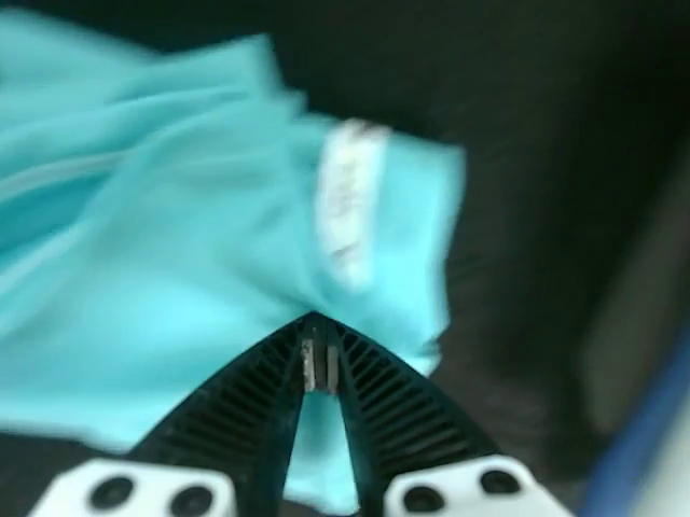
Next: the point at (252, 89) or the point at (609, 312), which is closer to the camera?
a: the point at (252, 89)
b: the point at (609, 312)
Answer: a
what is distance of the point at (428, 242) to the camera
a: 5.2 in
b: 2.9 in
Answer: a
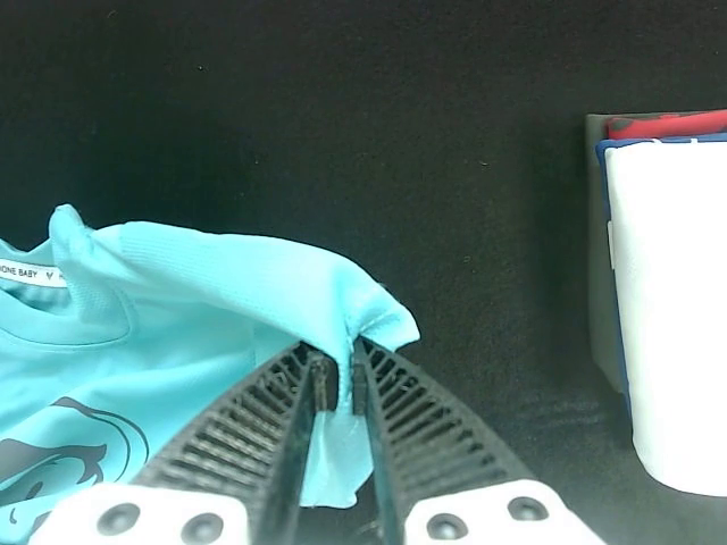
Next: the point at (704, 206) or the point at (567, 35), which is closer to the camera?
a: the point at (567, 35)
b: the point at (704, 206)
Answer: b
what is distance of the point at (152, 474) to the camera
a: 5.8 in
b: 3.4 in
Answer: b
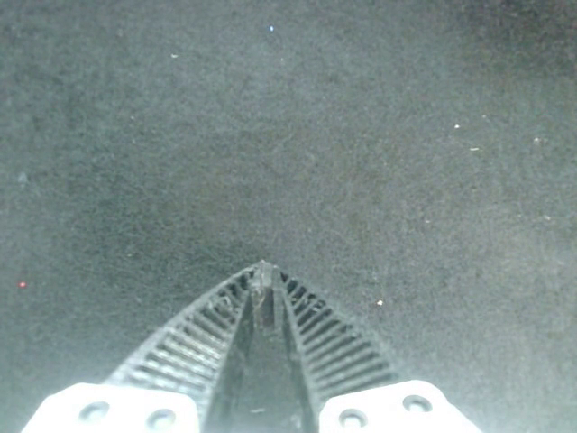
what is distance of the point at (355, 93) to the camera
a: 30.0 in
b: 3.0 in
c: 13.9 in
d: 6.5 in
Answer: d
